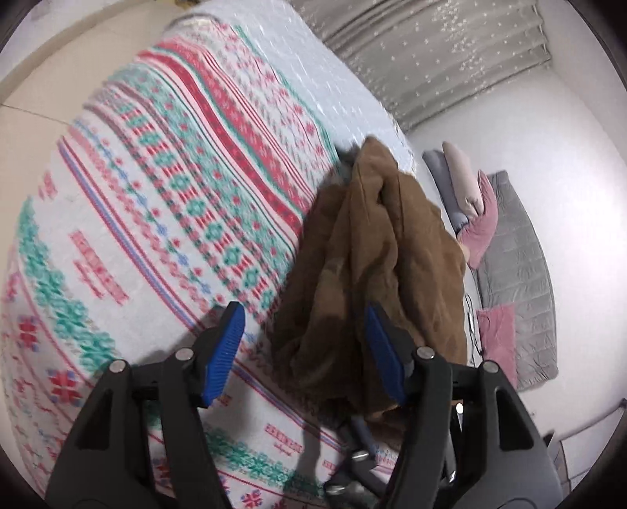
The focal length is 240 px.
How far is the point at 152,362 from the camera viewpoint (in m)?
0.081

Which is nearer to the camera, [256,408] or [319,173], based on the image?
[256,408]

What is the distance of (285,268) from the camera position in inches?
6.70

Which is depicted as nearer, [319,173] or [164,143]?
[164,143]

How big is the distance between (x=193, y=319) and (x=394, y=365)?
9.2cm

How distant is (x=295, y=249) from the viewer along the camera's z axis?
0.185 meters

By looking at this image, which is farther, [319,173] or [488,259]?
[488,259]

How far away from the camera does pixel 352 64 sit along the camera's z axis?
1.494 metres

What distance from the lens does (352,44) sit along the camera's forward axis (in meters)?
1.316

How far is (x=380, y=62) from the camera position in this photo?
57.92 inches

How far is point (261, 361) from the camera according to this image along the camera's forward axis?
0.128 metres

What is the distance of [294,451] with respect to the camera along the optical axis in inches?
4.50

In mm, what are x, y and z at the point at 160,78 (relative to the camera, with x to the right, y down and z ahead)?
(-111, -129, 126)

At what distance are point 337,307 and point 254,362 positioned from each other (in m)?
0.058

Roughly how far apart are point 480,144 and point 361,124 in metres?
2.067

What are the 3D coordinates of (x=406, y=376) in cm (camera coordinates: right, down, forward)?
(3.4, 4.3, 6.7)

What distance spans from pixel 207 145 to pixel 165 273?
97 mm
